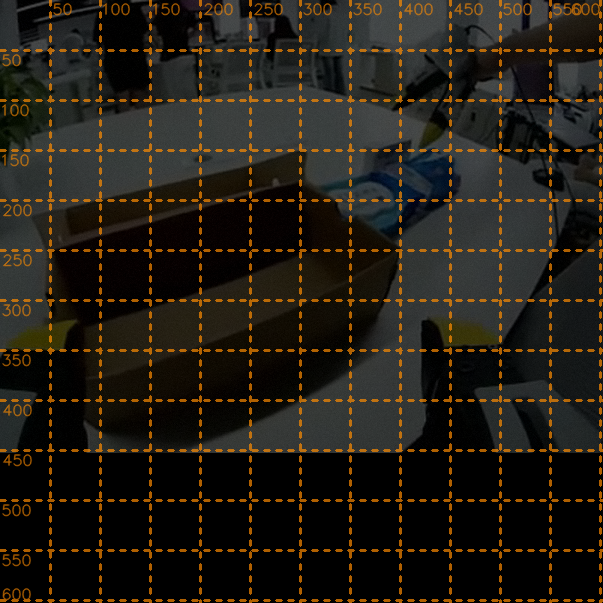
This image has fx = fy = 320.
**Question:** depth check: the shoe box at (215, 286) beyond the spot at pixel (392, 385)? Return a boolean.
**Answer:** true

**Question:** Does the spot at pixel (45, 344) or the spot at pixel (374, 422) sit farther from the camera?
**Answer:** the spot at pixel (374, 422)

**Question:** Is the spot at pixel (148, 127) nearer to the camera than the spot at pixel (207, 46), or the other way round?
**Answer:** the spot at pixel (148, 127)

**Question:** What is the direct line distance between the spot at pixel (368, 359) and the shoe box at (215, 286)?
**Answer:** approximately 7.1 inches

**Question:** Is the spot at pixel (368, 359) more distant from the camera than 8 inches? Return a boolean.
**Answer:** true

